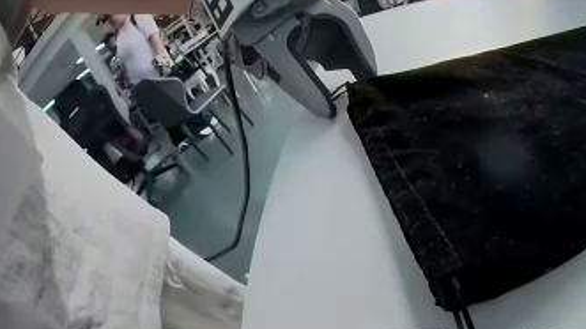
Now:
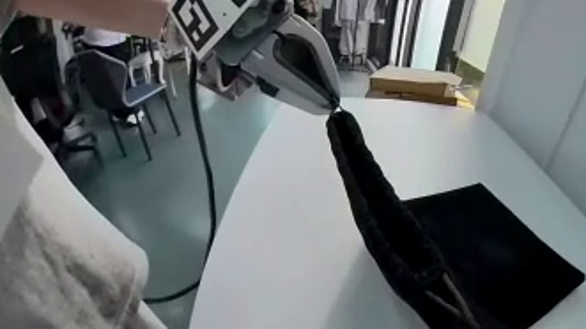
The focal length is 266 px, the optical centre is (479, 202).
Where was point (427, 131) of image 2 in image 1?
[502, 14]
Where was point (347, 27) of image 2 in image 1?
out of view
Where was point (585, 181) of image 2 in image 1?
out of view
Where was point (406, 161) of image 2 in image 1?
[493, 27]
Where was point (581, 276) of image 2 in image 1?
out of view
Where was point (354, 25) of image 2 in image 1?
out of view
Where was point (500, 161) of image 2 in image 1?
out of view
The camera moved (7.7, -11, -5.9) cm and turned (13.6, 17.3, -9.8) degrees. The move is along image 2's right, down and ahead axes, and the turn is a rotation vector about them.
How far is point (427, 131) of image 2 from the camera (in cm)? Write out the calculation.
Match in image 1: (502, 14)
Lens distortion: too large to triangulate
Depth: about 62.1 cm
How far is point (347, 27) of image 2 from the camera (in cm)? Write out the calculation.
Match in image 1: out of view, so can't triangulate
Depth: about 287.6 cm
